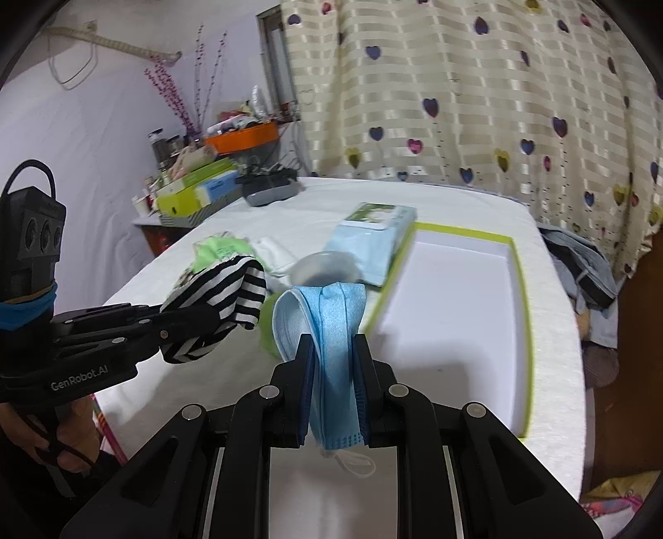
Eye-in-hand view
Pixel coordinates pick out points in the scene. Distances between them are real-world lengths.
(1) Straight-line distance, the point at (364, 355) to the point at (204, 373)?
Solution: About 21.7 cm
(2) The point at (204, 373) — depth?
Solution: About 23.9 cm
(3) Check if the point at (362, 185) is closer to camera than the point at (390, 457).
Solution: No
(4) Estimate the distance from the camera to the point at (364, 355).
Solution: About 10.0 cm
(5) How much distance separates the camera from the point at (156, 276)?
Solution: About 42.8 cm
